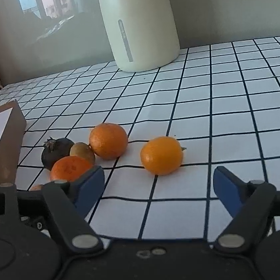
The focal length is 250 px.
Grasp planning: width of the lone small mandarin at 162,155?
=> Roughly 3.7 cm.
